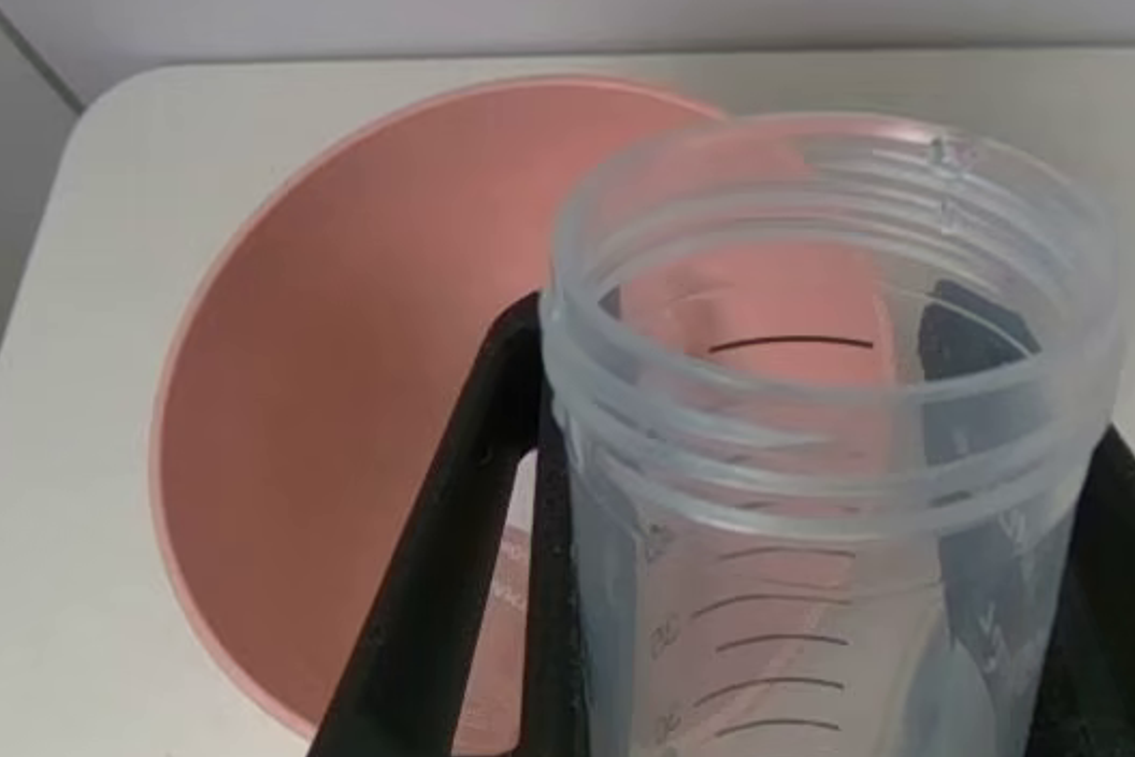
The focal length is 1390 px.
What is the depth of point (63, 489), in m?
0.374
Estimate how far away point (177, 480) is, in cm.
27.6
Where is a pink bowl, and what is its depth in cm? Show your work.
Position in the image: (323, 431)
Edge pixels: (188, 609), (538, 80)
Span in the image = sqrt((538 - 188)^2 + (609 - 80)^2) = 634 px
Real span: about 13.3 cm
Depth = focal length * real span / span in the image = 1390 * 13.3 / 634 = 29.2 cm
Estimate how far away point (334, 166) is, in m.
0.303
